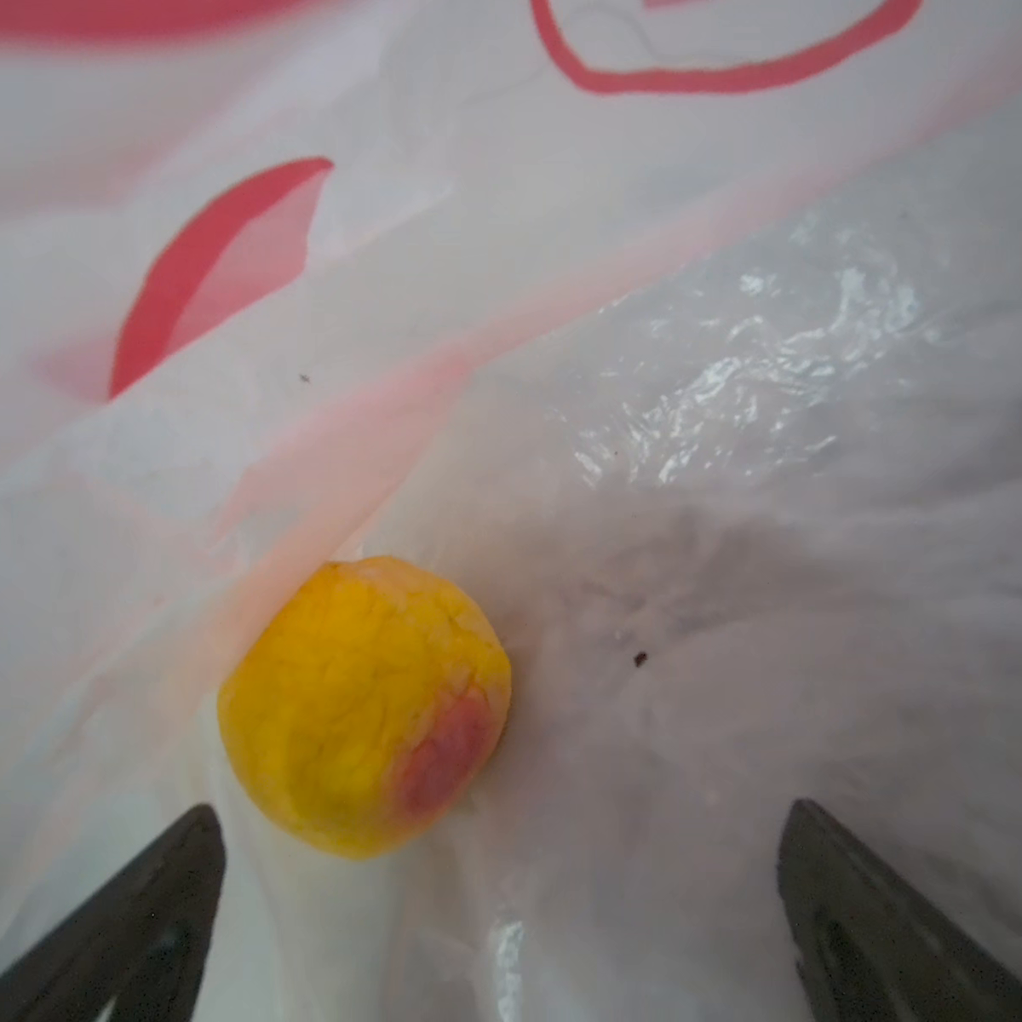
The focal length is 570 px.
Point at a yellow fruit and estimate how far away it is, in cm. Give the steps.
Position in the image: (364, 700)
Opposite edges: (267, 628), (468, 783)
Size in the image = √((468 − 267)² + (783 − 628)²) = 254 px
Physical size ≈ 5.1 cm
Depth = focal length × physical size ÷ size in the image = 570 × 5.1 ÷ 254 = 11.4 cm
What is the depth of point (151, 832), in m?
0.223
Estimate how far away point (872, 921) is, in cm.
7.1
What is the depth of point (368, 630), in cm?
11.0
